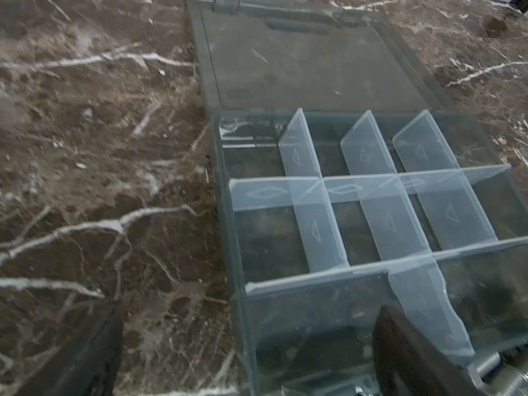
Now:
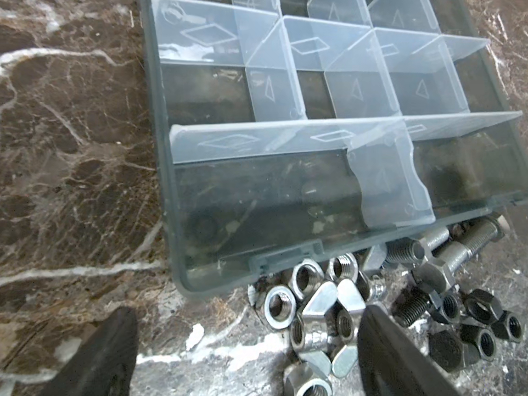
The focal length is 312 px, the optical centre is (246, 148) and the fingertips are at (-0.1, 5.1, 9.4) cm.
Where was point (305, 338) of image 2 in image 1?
out of view
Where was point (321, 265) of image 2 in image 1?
[373, 395]
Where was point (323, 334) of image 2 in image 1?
out of view
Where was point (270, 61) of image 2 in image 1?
[315, 209]
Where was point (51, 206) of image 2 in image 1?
[154, 338]
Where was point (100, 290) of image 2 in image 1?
out of view
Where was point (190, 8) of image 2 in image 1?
[255, 184]
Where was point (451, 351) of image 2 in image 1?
out of view
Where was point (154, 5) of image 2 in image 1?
[230, 185]
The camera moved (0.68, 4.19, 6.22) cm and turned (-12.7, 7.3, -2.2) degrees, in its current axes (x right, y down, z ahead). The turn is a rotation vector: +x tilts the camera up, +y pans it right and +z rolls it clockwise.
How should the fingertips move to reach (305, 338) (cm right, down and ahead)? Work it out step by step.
Same point in image 1: out of view, so can't triangulate
Depth ≈ 17.8 cm
Right of the camera ≈ 3.4 cm
Down from the camera ≈ 10.2 cm
From the fingertips = (right, down, depth) − fingertips = (3.4, 10.2, 17.8) − (-0.1, 5.1, 9.4) = (3.5, 5.1, 8.4) cm
Is that point where the fingertips would close? no
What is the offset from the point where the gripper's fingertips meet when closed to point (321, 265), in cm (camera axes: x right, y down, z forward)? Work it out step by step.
Same point in image 1: (373, 395)
Lens distortion: small, but non-square pixels can throw off triangulation
Depth ≈ 20.2 cm
Right of the camera ≈ 4.9 cm
Down from the camera ≈ 7.1 cm
From the fingertips = (right, down, depth) − fingertips = (4.9, 7.1, 20.2) − (-0.1, 5.1, 9.4) = (5.0, 2.0, 10.8) cm
Is that point where the fingertips would close? no
